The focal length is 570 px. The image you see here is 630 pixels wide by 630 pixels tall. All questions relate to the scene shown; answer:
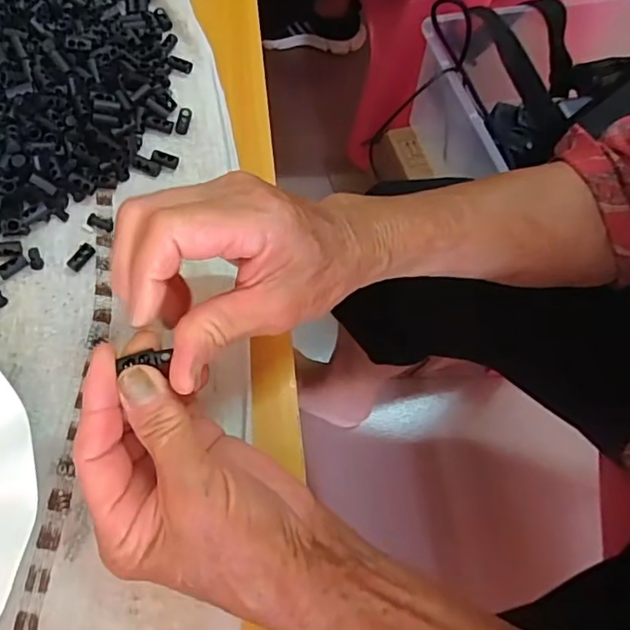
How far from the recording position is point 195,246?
226mm

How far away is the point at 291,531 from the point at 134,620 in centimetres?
9.9

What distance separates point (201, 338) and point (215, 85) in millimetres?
236

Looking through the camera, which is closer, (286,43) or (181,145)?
(181,145)

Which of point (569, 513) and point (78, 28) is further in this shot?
point (569, 513)

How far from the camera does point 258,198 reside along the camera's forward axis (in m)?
0.232

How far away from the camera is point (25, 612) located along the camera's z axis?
267 mm

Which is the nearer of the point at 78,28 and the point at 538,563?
the point at 78,28

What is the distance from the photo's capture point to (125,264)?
0.228 metres

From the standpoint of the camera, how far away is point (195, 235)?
22.3cm

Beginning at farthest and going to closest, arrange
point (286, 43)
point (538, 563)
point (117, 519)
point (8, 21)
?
point (286, 43) > point (538, 563) > point (8, 21) > point (117, 519)

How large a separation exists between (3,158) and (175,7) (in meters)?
0.186

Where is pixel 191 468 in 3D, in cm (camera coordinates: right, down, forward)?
(-5.2, 6.0, 23.0)

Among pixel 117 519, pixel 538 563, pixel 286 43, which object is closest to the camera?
pixel 117 519

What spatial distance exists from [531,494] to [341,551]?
26.90 inches

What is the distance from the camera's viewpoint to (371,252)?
0.936ft

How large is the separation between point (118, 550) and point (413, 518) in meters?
0.654

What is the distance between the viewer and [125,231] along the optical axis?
225mm

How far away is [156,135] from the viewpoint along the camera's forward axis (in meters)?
0.372

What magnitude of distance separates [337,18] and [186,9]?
0.711m

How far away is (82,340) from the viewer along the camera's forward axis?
0.315 meters

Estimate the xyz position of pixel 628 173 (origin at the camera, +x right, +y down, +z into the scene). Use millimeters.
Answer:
(180, -89, 372)

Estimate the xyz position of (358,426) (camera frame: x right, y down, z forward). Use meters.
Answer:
(0.048, 0.147, 0.839)
